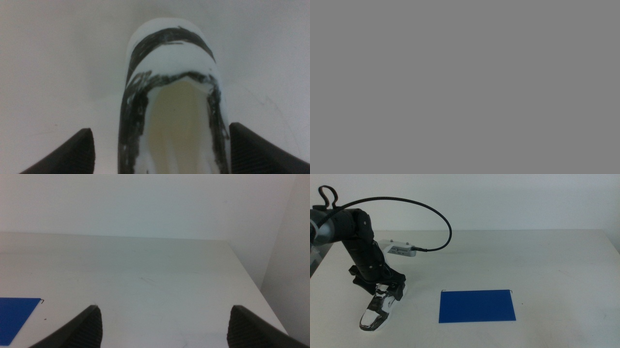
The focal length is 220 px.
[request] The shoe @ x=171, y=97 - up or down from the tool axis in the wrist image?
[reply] Up
